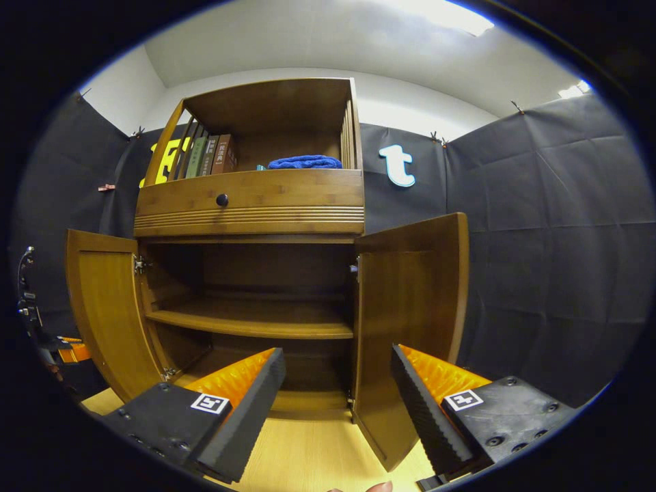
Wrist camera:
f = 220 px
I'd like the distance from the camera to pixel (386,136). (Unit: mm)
Relative to the camera, pixel (386,136) sits at a depth of 1085 millimeters.

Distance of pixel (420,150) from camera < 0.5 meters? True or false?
False.

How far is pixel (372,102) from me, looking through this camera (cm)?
Pixel (372,102) lies at roughly 112.1 centimeters from the camera.

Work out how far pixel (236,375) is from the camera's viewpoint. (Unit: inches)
Seen from the camera, pixel (236,375) lies at a depth of 3.9 inches.

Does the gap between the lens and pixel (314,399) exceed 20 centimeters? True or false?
True.

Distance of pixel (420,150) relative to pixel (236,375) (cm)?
Between pixel (236,375) and pixel (420,150), the distance is 139.3 centimeters.

